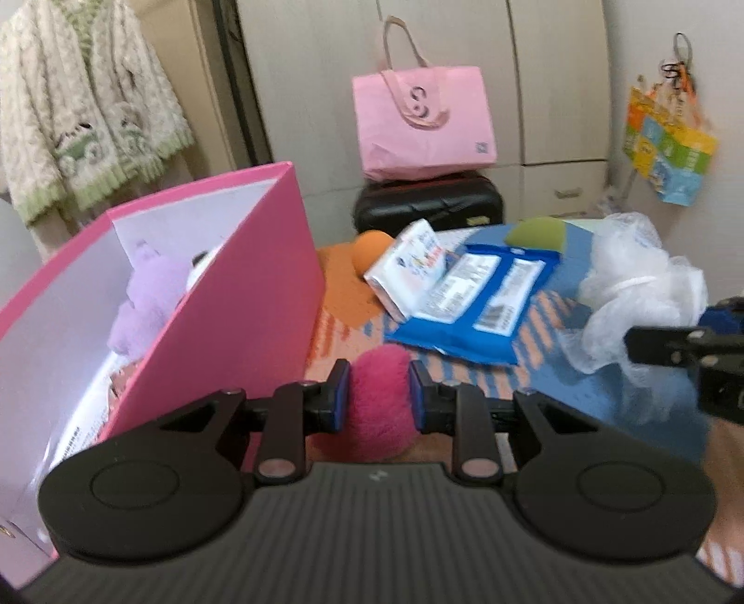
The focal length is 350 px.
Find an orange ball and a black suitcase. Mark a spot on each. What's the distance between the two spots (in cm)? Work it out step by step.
Orange ball: pixel (370, 244), depth: about 27.9 cm
Black suitcase: pixel (463, 200), depth: about 76.3 cm
Gap in the image plane: about 26.3 cm
Depth gap = 76.3 - 27.9 = 48.4 cm
Total distance = sqrt(gap in the image plane^2 + depth gap^2) = sqrt(26.3^2 + 48.4^2) = 55.1 cm
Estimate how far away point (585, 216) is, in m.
1.039
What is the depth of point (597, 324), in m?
0.144
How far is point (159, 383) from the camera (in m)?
0.085
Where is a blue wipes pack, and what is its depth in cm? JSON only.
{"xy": [471, 315], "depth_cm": 20.9}
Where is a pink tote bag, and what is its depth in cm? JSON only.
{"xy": [422, 122], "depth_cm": 74.7}
